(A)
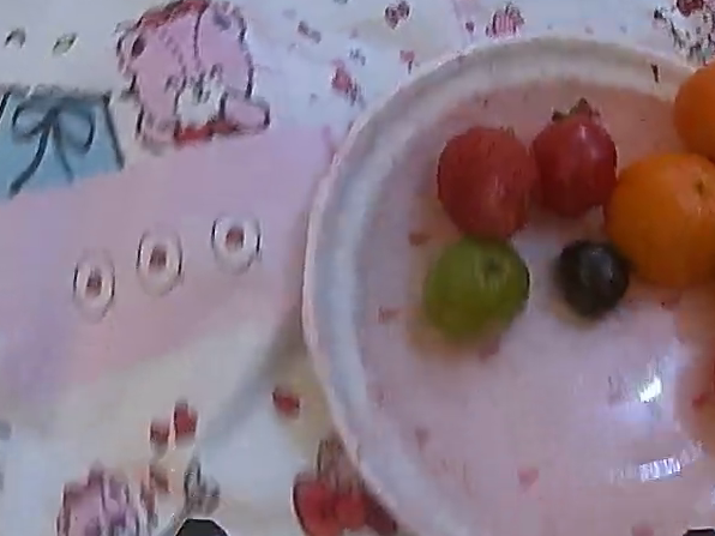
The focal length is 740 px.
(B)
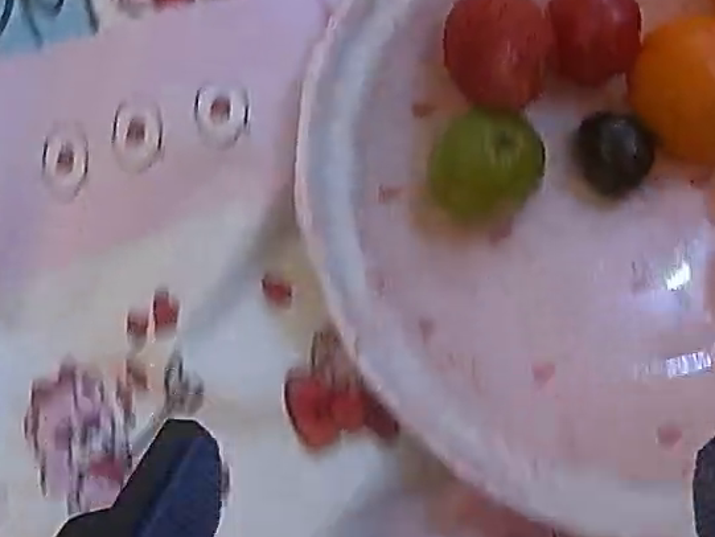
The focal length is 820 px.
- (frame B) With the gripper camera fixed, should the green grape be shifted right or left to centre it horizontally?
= left
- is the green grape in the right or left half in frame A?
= right
